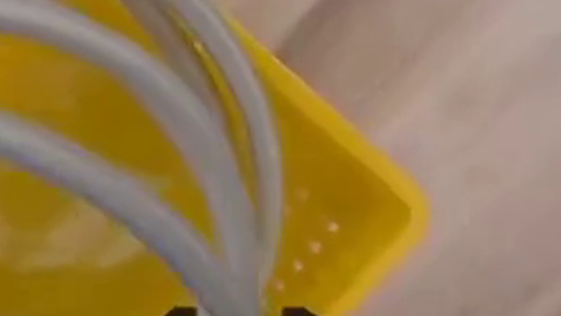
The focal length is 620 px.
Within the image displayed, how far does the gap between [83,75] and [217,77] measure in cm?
8.4

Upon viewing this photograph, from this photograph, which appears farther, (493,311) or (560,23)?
(493,311)

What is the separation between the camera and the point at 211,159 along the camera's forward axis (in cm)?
11.2

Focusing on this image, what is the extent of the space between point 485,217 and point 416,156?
36mm

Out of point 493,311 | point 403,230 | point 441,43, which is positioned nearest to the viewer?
point 403,230

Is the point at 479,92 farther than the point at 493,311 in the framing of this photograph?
No

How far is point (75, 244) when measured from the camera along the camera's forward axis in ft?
0.65

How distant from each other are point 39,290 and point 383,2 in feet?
0.48

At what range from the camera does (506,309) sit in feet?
0.80

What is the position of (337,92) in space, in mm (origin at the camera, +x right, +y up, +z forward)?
(18, 21, 211)

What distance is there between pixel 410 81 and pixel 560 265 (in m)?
0.09

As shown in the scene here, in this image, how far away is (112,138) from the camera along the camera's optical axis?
0.634 ft

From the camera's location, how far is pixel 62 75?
186 millimetres

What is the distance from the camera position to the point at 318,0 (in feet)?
0.67

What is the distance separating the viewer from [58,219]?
0.19 m

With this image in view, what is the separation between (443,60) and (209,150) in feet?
0.41

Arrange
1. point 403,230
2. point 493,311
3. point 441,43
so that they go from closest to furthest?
point 403,230
point 441,43
point 493,311

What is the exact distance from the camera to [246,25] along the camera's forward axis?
199mm

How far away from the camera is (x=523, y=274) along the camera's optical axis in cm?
24.2

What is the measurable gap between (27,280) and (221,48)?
0.409 feet

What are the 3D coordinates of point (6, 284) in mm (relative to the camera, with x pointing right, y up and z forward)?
(-92, -42, 195)

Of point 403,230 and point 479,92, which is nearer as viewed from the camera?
point 403,230

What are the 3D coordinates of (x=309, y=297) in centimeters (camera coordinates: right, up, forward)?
(0.7, -3.6, 15.9)
